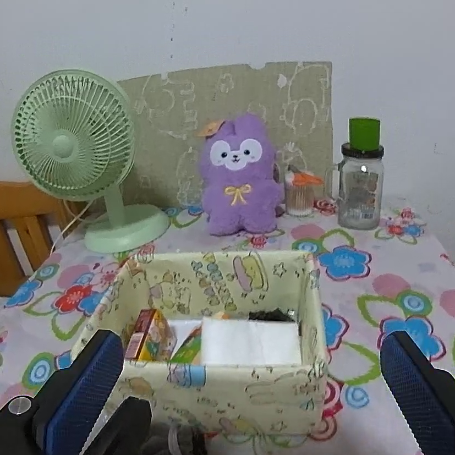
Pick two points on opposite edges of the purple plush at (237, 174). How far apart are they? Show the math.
Actual size ~ 12.4 cm
Opposite edges: (202, 177), (273, 172)
Size in pixels = sqrt((273 - 202)**2 + (177 - 172)**2) = 71 px
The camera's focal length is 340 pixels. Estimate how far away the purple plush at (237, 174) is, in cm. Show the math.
Depth = focal length * actual size / size in pixels = 340 * 12.4 / 71 = 59.4 cm
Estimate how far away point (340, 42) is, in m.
0.540
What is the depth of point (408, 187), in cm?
67.0
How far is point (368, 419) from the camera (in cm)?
26.1
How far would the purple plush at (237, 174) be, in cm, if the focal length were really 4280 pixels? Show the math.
Depth = focal length * actual size / size in pixels = 4280 * 12.4 / 71 = 747.5 cm
